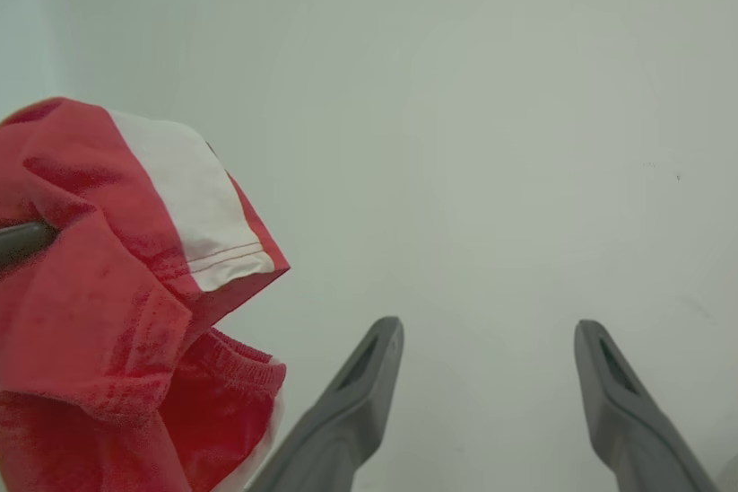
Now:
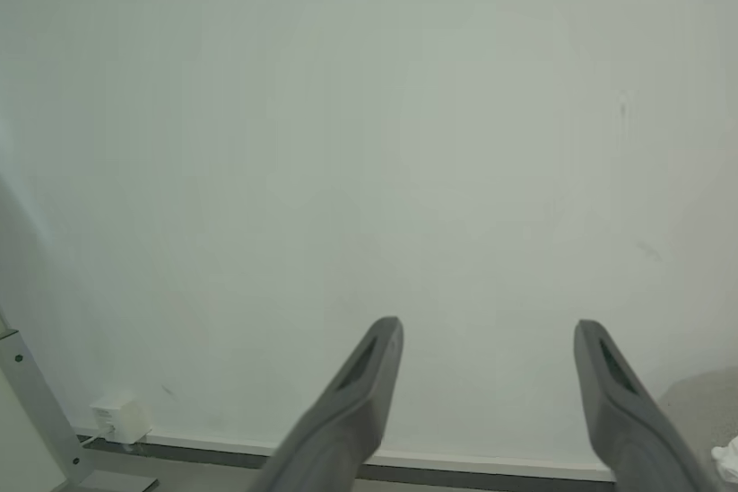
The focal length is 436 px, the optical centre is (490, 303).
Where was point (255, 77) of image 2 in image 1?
[321, 142]
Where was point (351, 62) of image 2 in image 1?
[412, 130]
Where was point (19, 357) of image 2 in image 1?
hidden
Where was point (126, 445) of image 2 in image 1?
hidden
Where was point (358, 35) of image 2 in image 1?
[421, 106]
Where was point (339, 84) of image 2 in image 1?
[400, 150]
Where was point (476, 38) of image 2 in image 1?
[533, 109]
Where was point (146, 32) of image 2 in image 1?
[223, 100]
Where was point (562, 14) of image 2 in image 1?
[618, 88]
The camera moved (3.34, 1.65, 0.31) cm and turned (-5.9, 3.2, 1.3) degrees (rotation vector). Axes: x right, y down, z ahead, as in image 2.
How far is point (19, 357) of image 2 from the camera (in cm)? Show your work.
Match in image 1: hidden, so can't triangulate
Estimated depth ~ 72.4 cm
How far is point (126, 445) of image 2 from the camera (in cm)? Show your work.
Match in image 1: hidden, so can't triangulate
Estimated depth ~ 92.4 cm
